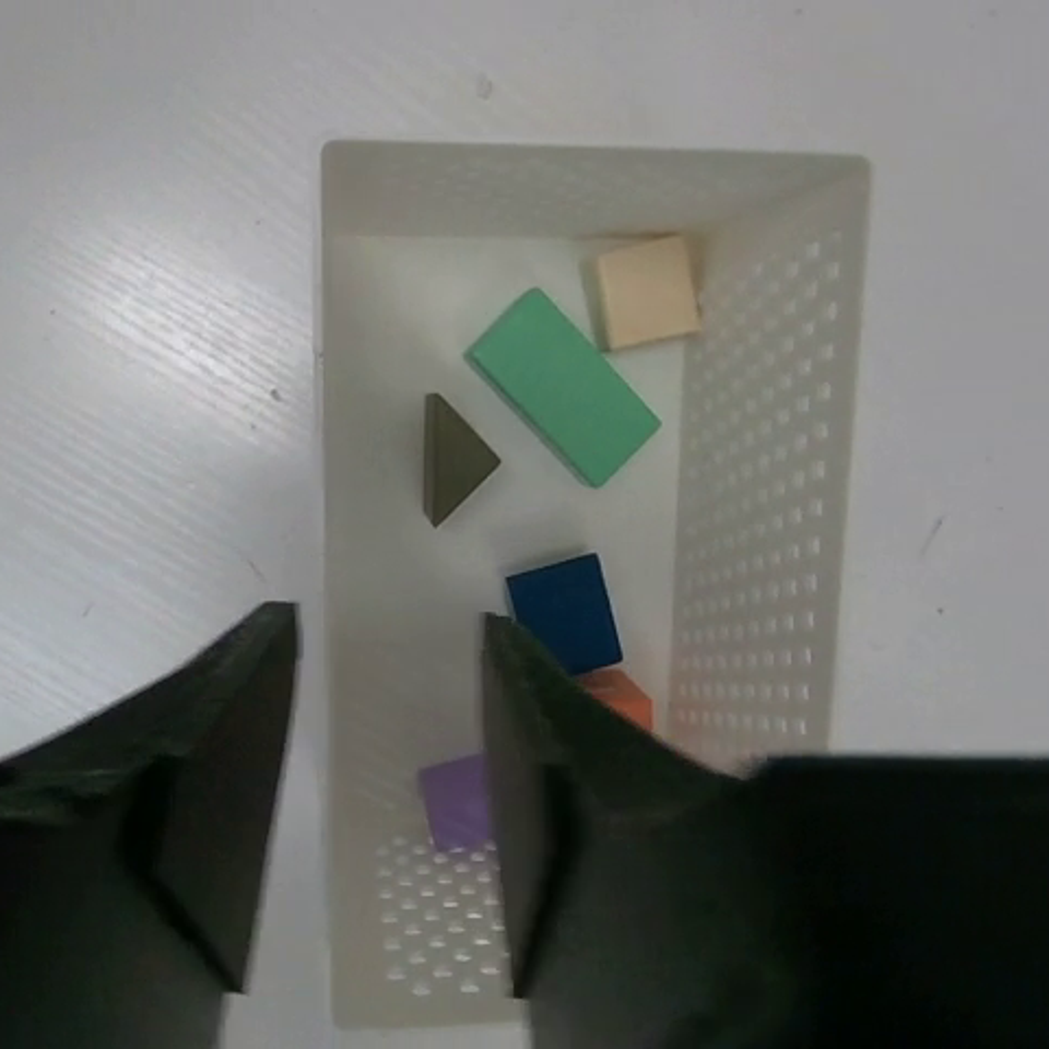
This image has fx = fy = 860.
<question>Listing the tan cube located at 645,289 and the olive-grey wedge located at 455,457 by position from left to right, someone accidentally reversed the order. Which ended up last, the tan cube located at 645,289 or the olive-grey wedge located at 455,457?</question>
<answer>The olive-grey wedge.</answer>
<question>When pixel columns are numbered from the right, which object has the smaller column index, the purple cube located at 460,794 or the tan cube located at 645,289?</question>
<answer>The tan cube.</answer>
